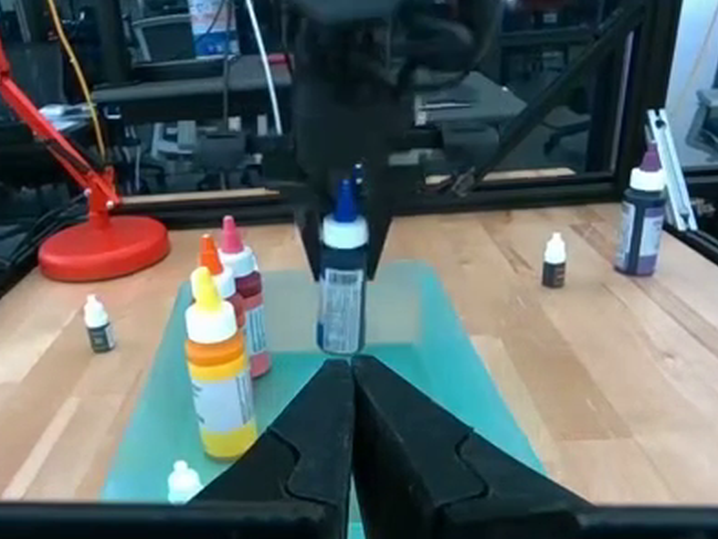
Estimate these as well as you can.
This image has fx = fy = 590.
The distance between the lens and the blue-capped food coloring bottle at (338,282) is 36.3 centimeters.
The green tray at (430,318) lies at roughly 46.7 centimeters from the camera.
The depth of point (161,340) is 47.8 centimeters.
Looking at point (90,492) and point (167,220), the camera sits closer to point (90,492).
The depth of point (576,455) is 35.1 centimeters.
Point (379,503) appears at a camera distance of 8.1 centimeters.
